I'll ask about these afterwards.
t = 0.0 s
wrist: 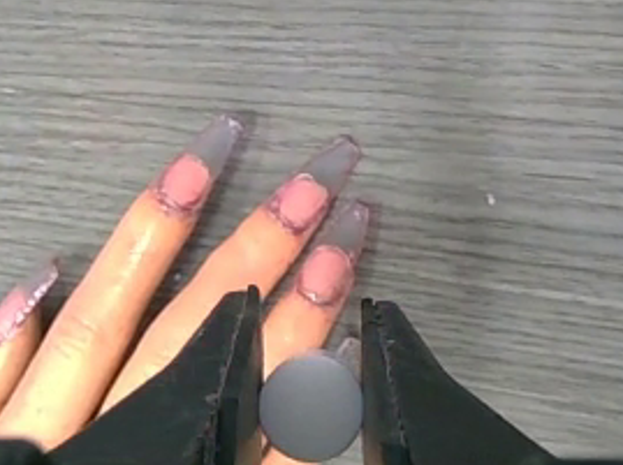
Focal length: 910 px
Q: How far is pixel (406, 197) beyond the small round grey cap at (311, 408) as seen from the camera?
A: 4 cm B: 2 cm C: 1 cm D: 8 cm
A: D: 8 cm
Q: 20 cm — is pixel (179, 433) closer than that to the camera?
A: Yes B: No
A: A: Yes
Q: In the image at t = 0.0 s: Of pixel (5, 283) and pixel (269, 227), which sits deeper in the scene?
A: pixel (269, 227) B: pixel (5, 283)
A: B: pixel (5, 283)
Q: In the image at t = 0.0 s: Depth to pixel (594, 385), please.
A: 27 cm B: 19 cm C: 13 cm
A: B: 19 cm
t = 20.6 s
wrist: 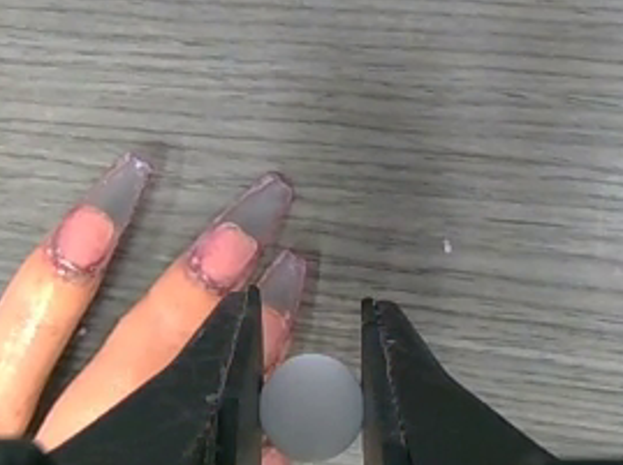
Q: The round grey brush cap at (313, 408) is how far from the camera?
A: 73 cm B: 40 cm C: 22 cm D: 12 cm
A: D: 12 cm
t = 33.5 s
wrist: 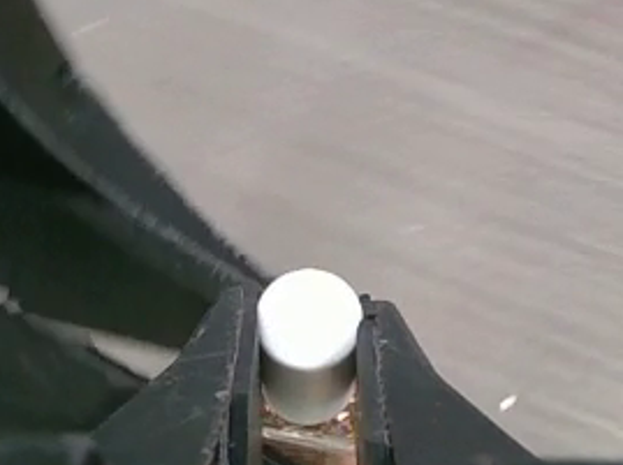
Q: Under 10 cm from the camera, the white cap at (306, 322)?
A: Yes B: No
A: B: No
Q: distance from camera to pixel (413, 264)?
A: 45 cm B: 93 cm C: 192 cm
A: A: 45 cm
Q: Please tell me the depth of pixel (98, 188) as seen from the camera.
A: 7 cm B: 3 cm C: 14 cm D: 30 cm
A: C: 14 cm
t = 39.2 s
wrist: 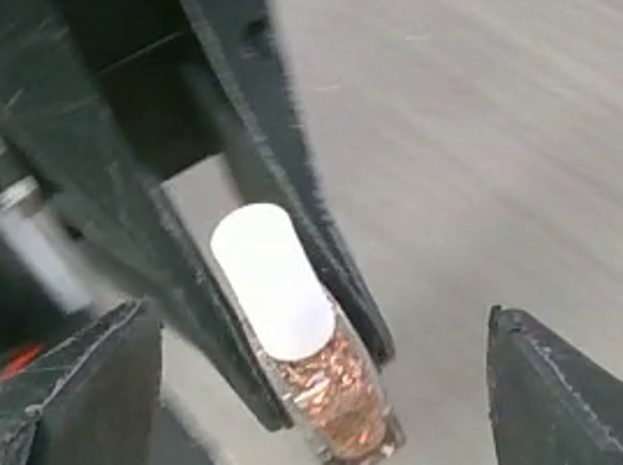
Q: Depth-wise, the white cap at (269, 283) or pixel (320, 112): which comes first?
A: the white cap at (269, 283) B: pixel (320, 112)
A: A: the white cap at (269, 283)
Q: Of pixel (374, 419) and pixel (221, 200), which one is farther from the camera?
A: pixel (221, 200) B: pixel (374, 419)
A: A: pixel (221, 200)
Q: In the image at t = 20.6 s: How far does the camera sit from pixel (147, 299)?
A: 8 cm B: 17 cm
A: B: 17 cm
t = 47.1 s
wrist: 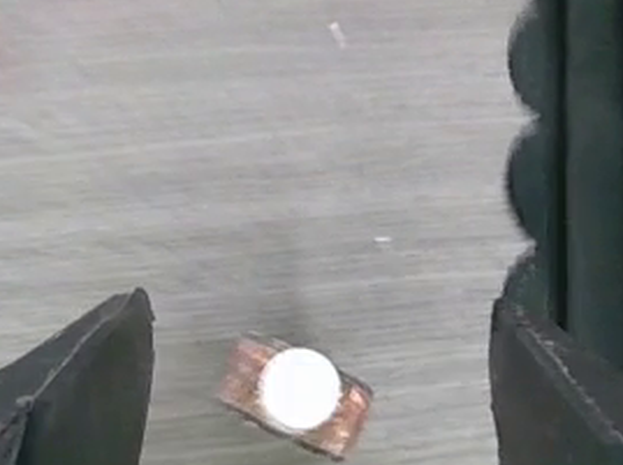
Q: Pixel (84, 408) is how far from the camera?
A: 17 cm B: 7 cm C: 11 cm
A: C: 11 cm
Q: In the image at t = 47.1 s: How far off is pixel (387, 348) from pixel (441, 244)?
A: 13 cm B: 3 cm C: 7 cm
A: B: 3 cm
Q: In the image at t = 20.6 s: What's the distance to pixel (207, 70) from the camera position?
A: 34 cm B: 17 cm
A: B: 17 cm
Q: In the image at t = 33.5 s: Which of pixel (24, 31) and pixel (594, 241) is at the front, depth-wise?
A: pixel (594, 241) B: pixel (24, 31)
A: B: pixel (24, 31)
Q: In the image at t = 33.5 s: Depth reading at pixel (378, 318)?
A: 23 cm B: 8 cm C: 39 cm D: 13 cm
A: D: 13 cm
